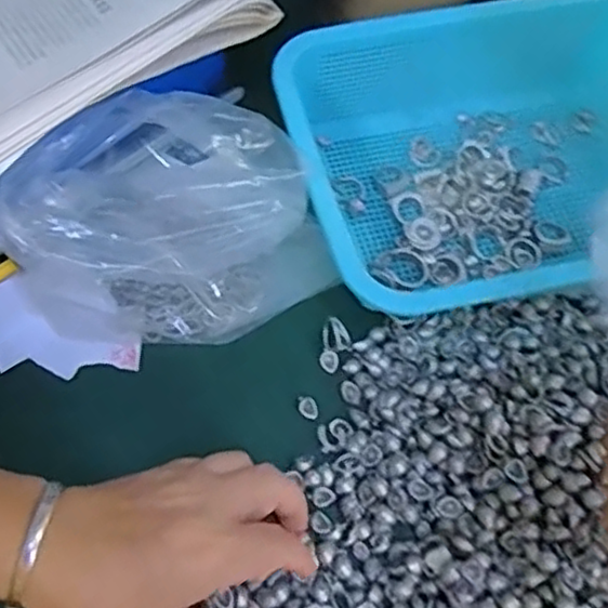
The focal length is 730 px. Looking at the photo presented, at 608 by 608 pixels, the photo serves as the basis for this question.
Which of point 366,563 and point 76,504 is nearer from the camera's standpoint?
point 76,504

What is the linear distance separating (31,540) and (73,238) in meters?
0.16

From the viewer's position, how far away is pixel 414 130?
1.689 ft

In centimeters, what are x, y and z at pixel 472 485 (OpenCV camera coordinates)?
(8.7, 9.4, 41.0)

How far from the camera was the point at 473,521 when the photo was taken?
0.40 m

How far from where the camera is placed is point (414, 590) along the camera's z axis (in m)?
0.39

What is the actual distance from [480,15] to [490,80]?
5.0 centimetres

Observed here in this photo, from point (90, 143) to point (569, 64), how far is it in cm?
34.1

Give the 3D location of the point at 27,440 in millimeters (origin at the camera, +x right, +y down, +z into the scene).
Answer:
(-156, 77, 401)

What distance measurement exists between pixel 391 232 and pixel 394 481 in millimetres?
155

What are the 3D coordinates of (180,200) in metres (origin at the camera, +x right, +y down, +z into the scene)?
(-0.069, -0.058, 0.395)

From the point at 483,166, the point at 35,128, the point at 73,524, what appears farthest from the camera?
the point at 483,166

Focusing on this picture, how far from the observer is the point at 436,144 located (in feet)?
1.67

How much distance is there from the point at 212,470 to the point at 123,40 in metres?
0.22

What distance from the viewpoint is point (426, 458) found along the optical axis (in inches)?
16.31

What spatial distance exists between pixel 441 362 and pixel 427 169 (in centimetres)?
14.1

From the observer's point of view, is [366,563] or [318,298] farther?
[318,298]

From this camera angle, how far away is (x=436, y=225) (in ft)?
1.58

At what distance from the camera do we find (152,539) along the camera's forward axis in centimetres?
31.7

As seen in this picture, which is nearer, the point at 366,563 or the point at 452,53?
the point at 366,563

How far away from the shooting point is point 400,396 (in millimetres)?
425

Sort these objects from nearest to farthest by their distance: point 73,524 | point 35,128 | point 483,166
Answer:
1. point 73,524
2. point 35,128
3. point 483,166

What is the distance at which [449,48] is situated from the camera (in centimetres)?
49.2
